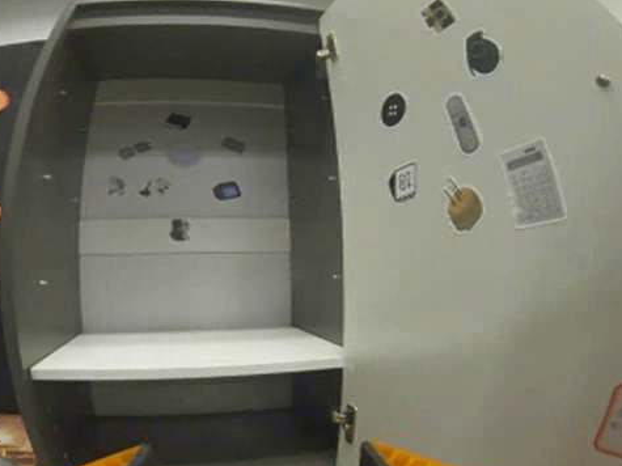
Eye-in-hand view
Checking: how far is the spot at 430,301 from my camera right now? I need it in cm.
33 cm

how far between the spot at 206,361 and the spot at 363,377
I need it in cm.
18 cm

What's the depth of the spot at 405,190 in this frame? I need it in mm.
367 mm

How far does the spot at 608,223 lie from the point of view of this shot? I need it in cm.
18 cm

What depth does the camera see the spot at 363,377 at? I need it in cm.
43 cm

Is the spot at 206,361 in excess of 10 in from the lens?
yes

